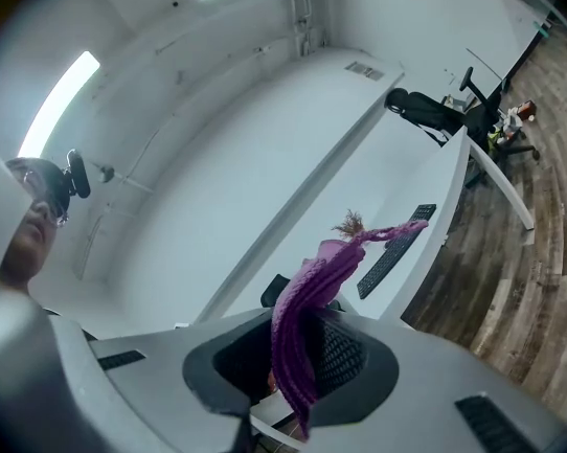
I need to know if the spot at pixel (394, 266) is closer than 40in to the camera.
Yes.

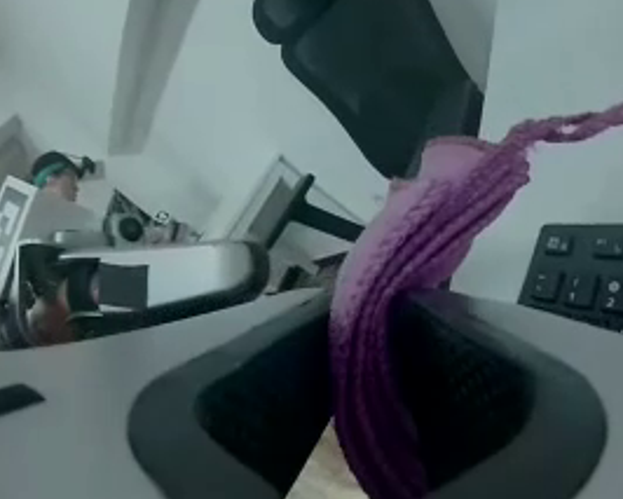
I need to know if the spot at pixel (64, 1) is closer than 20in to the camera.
No.

